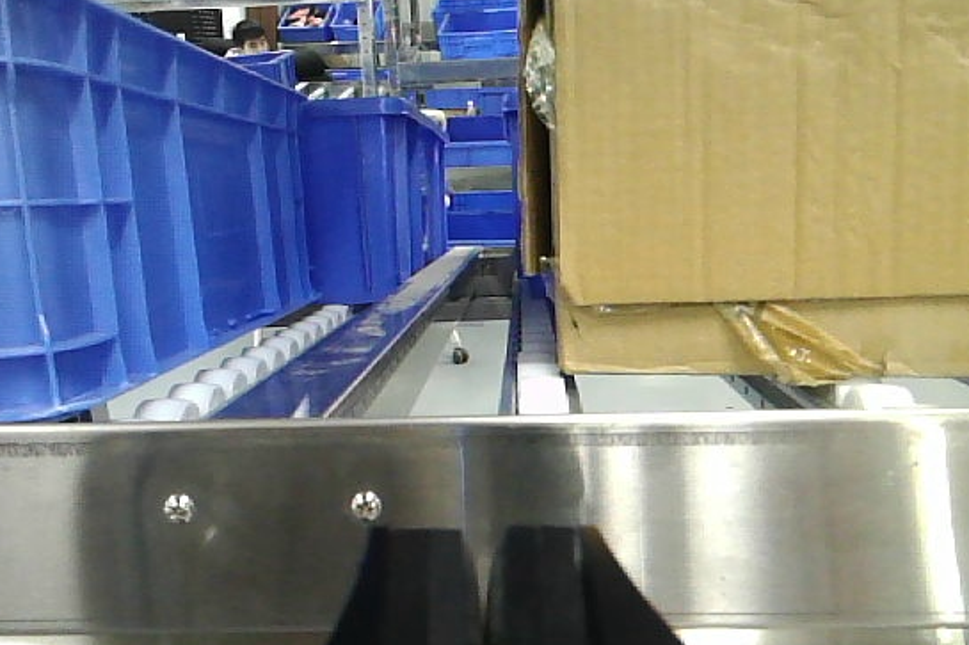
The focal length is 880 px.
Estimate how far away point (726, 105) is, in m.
0.40
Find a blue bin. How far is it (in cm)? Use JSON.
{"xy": [111, 230], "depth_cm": 36.6}
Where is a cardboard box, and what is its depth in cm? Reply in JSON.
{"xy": [800, 132], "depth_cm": 39.4}
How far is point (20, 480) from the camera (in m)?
0.27
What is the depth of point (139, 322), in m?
0.38
